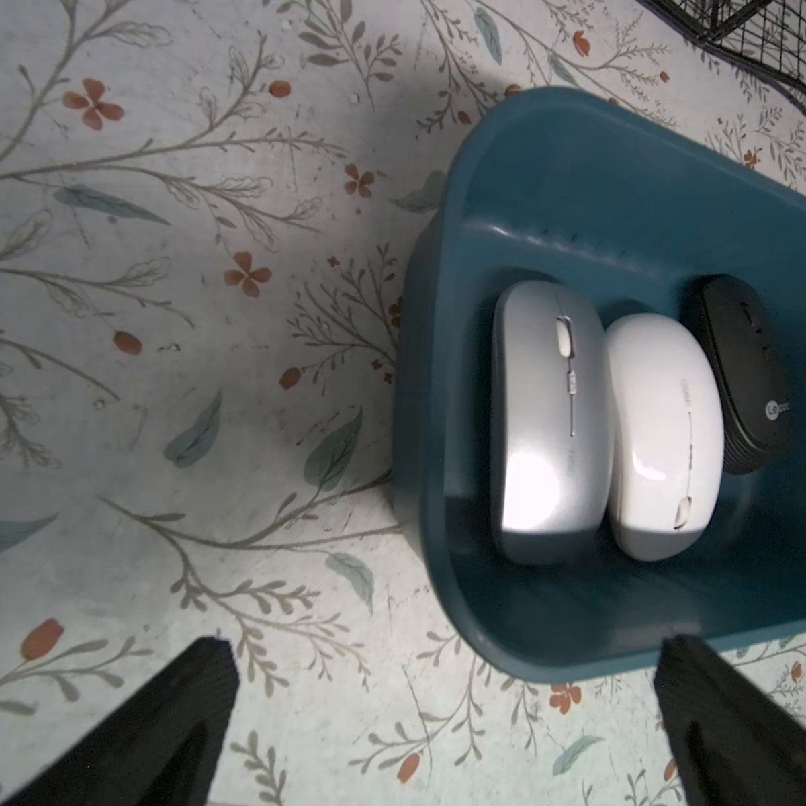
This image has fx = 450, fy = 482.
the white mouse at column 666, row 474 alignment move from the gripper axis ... 10.0 cm to the right, 2.7 cm down.
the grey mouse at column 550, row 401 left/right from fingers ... 4.3 cm to the right.
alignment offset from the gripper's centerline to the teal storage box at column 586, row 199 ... 6.0 cm to the right, 7.4 cm up.
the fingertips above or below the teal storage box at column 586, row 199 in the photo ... Below.
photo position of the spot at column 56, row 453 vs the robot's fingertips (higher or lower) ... Higher.
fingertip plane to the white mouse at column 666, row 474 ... 10.1 cm.
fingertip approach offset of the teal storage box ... 13.5 cm.
